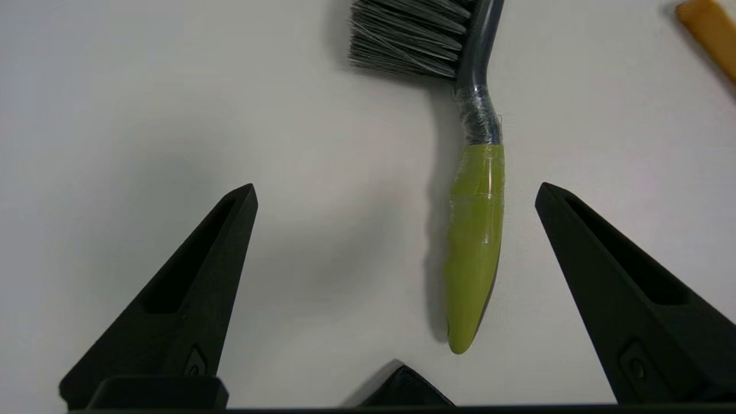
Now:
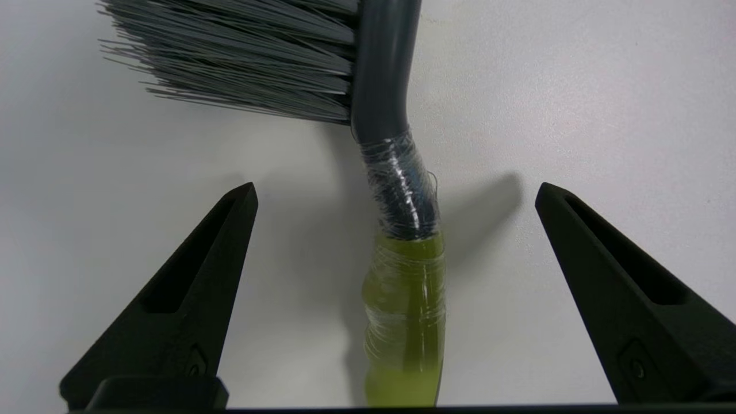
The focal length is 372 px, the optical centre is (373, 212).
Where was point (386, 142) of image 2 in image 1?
[475, 88]
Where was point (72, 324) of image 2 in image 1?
hidden
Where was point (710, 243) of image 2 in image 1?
[679, 189]
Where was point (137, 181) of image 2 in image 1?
[302, 127]
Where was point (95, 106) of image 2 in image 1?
[287, 80]
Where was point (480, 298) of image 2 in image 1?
[522, 221]
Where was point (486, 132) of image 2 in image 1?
[526, 107]
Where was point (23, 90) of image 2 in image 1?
[248, 70]
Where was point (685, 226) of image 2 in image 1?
[661, 175]
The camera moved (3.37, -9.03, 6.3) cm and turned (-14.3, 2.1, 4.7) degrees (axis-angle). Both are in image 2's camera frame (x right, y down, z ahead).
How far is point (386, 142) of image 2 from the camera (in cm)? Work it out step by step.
Match in image 1: (475, 88)
Lens distortion: small
Corrected for the turn = (475, 88) rotated by (14.3, -2.1, -4.7) degrees = (457, -34)
Parallax in y = -34 − 142 = -176 px
Pixels from centre = -34 − 212 = -246 px
Depth = (focal length × move down − pixels from centre × move ahead) / parallax = (372 × (-9.03) − (-246) × 6.3) / (-176) = (-3359.16 − (-1549.8)) / (-176) = -1809.36 / (-176) = 10.3 cm
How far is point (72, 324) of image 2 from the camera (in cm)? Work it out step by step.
Match in image 1: hidden, so can't triangulate
Estimated depth ≈ 16.2 cm
